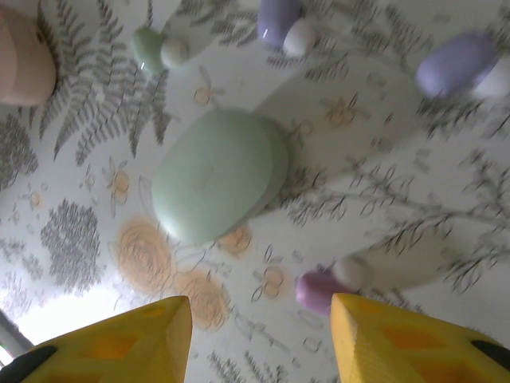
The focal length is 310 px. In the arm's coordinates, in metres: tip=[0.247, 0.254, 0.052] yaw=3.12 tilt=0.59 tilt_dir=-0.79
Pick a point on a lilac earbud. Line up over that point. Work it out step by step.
Lilac earbud: pixel (282, 28)
Where the gripper would land: (300, 274)
Offset right in the image ≈ -0.002 m
Offset up in the image ≈ 0.094 m
Image right, in the arm's axes = (cos(yaw), sin(yaw)) = (cos(3.12), sin(3.12)) = (-1.000, 0.022)
Image up, in the arm's axes = (-sin(yaw), cos(yaw)) = (-0.022, -1.000)
Move = offset right × image right + offset up × image up = -0.002 × (-1.000, 0.022) + 0.094 × (-0.022, -1.000) = (0.000, -0.094) m
Goal = tip + move = (0.247, 0.254) + (0.000, -0.094) = (0.247, 0.160) m
Distance to move = √(0.000² + (-0.094)²) = 0.094 m
Lined up to begin with (within 0.02 m)? 0.094 ≥ 0.02, so no
